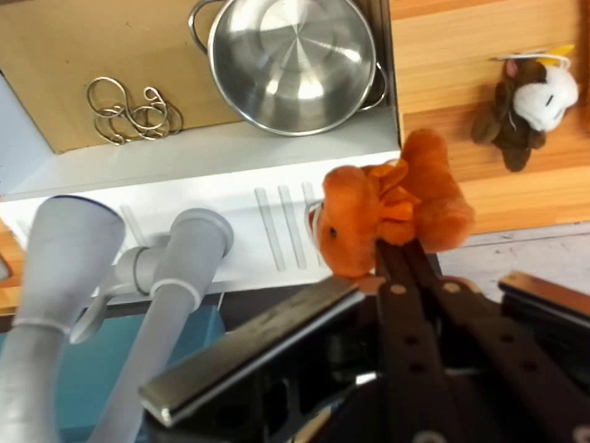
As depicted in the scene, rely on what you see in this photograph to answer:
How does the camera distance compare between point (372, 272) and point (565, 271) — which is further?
point (565, 271)

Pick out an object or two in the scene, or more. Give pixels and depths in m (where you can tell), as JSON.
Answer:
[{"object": "orange plush toy", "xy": [348, 216]}, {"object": "brown-and-white plush toy", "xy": [527, 111], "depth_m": 0.251}]

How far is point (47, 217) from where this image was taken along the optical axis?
0.199 metres

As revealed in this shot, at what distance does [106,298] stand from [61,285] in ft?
0.514

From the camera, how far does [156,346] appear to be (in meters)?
0.277

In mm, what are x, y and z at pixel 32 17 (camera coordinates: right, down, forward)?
(-207, -162, 375)

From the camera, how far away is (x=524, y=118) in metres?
0.257

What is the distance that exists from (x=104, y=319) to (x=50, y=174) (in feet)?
0.511

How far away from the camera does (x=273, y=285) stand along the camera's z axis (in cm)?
39.5

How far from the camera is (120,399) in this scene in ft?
0.819

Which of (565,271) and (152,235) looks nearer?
(565,271)

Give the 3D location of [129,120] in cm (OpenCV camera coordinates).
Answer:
(-15.1, -9.2, 42.7)

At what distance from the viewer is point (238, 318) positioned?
1.208 feet

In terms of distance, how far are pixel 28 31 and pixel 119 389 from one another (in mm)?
300

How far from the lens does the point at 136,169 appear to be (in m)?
0.380

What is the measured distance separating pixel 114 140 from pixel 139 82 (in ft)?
0.218

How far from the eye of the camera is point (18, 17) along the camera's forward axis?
0.375 metres

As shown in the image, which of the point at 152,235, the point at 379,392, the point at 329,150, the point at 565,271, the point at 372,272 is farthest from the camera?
the point at 152,235
